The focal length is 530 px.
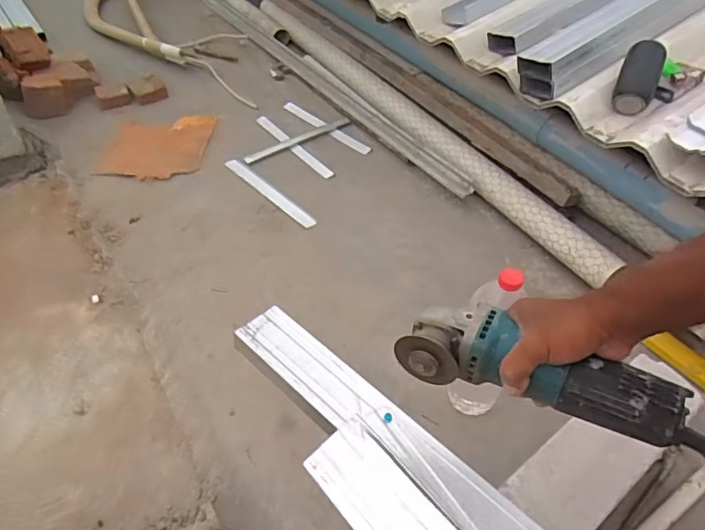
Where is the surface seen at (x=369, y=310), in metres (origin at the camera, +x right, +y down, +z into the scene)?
(0.033, 0.090, 1.043)

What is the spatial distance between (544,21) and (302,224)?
0.66 m

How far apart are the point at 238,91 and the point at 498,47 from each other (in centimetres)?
82.9

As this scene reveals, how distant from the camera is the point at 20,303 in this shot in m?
1.03

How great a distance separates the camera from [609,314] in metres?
0.45

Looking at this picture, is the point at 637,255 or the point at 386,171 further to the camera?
the point at 386,171

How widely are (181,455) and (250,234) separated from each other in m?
0.51

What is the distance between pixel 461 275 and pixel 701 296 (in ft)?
2.25

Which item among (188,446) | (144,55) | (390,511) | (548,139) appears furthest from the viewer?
(144,55)

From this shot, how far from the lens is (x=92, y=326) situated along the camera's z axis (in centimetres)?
101.0

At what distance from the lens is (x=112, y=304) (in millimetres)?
1047

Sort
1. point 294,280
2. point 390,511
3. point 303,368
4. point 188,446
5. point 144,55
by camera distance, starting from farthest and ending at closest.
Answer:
point 144,55 > point 294,280 > point 188,446 > point 303,368 > point 390,511

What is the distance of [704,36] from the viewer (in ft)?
3.36

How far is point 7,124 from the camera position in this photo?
1.27 m

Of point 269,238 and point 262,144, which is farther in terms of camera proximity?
point 262,144

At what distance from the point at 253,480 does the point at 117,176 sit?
84.9 cm

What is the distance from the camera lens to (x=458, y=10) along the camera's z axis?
1180 millimetres

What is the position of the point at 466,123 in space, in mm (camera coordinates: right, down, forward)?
(285, -355, 1335)

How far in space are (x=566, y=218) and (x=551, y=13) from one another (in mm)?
427

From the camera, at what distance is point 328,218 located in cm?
123.6

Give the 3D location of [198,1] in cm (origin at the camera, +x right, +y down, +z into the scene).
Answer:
(-59.0, -100.9, 203.9)

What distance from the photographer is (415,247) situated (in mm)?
1160
